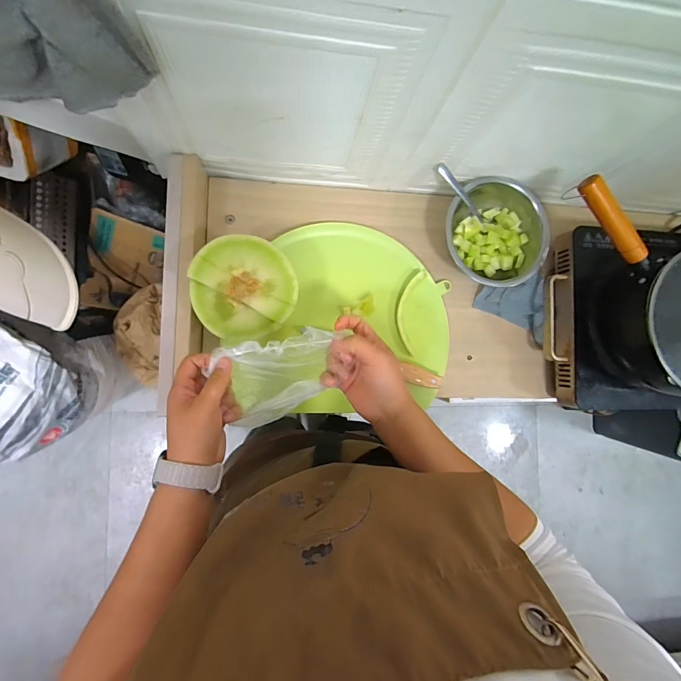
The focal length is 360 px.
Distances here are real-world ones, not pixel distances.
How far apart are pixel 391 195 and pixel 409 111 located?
0.194 meters

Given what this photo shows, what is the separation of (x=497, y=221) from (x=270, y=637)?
0.614 meters

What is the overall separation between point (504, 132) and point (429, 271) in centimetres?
20.8

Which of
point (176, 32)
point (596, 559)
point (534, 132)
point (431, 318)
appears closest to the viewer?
point (176, 32)

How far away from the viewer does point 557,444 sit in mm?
1462

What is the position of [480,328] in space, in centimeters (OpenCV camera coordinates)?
(22.8, -1.9, 58.2)

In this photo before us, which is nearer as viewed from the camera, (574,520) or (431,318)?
(431,318)

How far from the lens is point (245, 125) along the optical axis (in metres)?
0.432

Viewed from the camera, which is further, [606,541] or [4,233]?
[606,541]

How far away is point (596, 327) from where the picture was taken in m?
0.544

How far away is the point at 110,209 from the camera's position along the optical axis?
86.2 cm

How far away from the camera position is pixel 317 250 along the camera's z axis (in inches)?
21.59

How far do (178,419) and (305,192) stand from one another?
0.392 m

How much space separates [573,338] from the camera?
550mm

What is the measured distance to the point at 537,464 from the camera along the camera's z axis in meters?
1.471

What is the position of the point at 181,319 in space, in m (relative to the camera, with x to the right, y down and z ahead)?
(-0.210, -0.028, 0.471)

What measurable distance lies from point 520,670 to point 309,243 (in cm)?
50.2

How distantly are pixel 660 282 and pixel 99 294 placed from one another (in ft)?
4.187

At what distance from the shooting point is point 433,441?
1.262 feet

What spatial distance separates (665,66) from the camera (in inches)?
14.56

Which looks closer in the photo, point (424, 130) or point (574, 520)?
point (424, 130)

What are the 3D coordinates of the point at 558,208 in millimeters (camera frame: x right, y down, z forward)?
(383, -233, 629)

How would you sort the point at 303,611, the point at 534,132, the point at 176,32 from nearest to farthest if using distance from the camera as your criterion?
the point at 303,611 → the point at 176,32 → the point at 534,132
